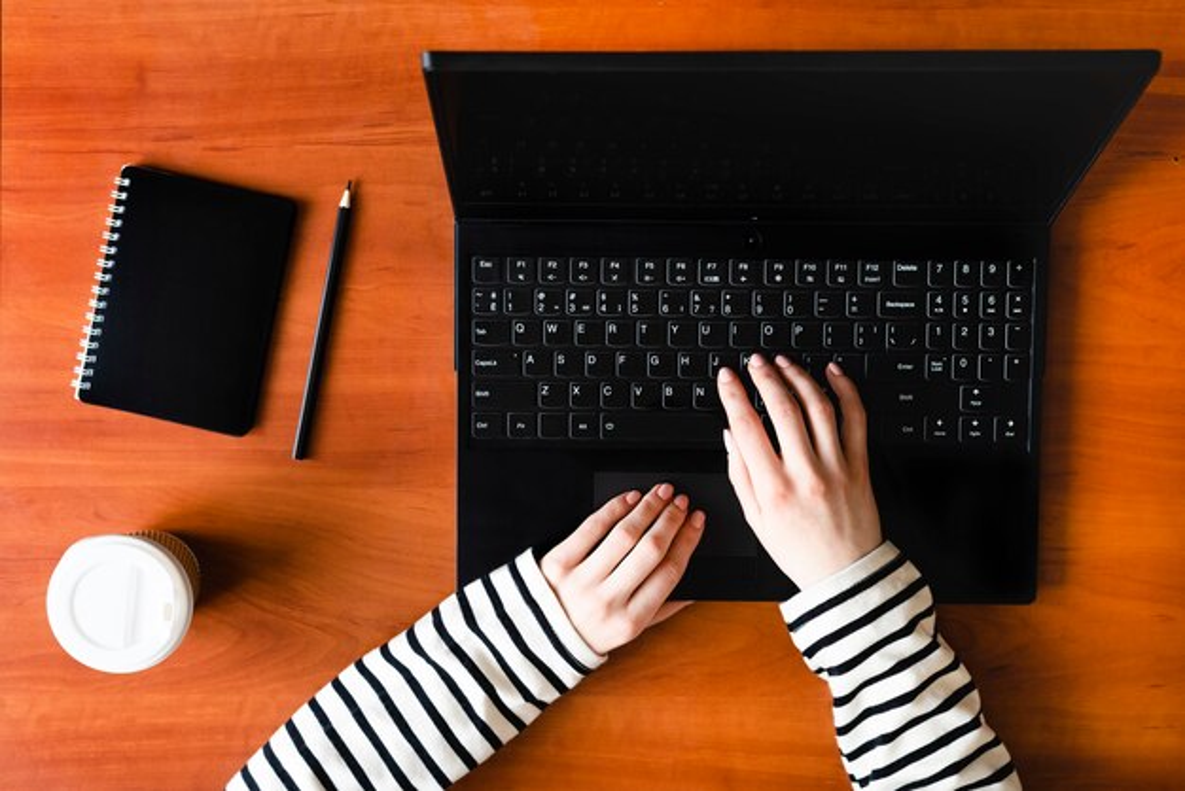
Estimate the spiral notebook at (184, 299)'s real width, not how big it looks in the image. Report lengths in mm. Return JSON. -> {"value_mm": 112}
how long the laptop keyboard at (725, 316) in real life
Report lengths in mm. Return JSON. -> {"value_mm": 335}
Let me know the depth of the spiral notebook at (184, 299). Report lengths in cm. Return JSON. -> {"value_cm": 83.5}
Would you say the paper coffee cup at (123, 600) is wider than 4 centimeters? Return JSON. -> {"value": true}
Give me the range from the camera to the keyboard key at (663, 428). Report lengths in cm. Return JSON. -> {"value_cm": 83.0}
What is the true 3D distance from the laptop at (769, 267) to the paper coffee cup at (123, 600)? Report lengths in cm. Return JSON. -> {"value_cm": 42.9}
